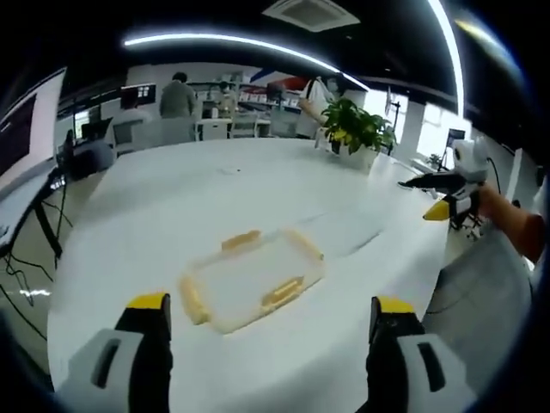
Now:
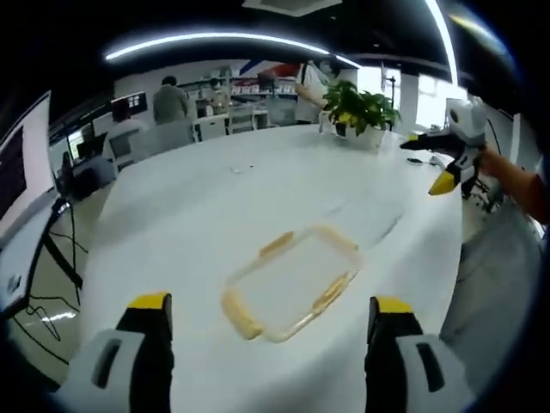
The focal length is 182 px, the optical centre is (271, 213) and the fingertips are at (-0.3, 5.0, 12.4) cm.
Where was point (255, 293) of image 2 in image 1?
[211, 282]
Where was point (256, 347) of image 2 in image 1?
[202, 333]
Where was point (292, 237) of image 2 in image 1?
[259, 235]
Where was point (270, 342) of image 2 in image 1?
[216, 331]
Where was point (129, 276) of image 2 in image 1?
[106, 253]
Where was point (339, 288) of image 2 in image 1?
[292, 290]
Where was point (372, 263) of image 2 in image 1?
[337, 273]
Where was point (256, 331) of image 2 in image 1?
[203, 317]
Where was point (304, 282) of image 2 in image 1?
[261, 280]
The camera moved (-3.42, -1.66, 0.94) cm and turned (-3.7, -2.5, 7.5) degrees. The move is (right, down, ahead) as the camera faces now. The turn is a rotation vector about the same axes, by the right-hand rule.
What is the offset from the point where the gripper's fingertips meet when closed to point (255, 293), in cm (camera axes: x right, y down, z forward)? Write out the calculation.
Match in image 1: (211, 282)
Lens distortion: too large to triangulate
Estimated depth ≈ 21.0 cm
Right of the camera ≈ -2.1 cm
Down from the camera ≈ 10.0 cm
Offset = (right, down, depth) - fingertips = (-2.1, 10.0, 21.0) - (-0.3, 5.0, 12.4) = (-1.8, 5.0, 8.6) cm
Between the fingers? no
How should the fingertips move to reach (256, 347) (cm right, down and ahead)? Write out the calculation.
Match in image 1: (202, 333)
Lens distortion: too large to triangulate
Estimated depth ≈ 15.3 cm
Right of the camera ≈ -1.6 cm
Down from the camera ≈ 14.1 cm
Offset = (right, down, depth) - fingertips = (-1.6, 14.1, 15.3) - (-0.3, 5.0, 12.4) = (-1.3, 9.1, 2.9) cm
Between the fingers? no
